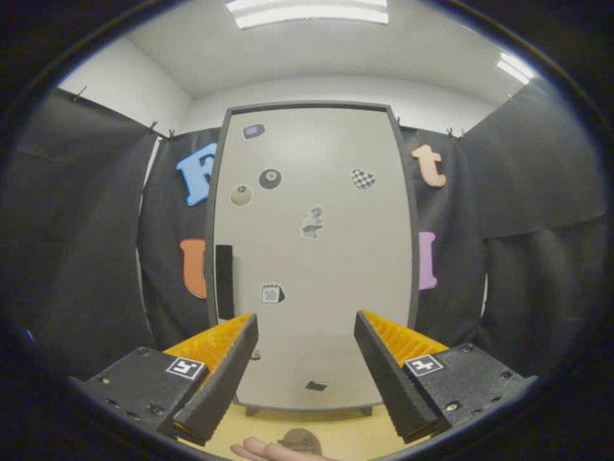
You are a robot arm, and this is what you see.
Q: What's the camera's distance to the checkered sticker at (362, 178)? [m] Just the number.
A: 0.41
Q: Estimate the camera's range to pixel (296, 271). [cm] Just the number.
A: 38
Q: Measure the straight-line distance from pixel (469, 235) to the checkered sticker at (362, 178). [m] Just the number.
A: 0.91
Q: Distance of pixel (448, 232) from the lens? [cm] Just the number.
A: 89
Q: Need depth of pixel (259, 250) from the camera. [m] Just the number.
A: 0.39
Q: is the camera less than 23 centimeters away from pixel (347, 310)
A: no
